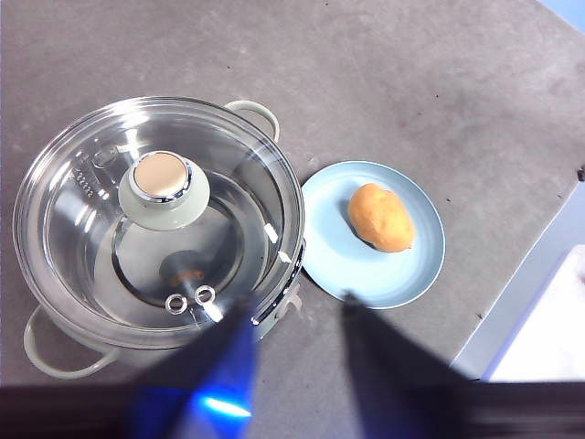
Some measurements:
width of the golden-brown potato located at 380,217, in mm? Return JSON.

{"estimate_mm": 68}

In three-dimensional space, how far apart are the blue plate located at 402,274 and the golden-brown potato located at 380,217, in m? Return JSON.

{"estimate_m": 0.084}

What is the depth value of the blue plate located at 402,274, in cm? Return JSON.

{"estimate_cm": 52.5}

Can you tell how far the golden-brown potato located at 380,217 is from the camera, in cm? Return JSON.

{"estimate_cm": 49.9}

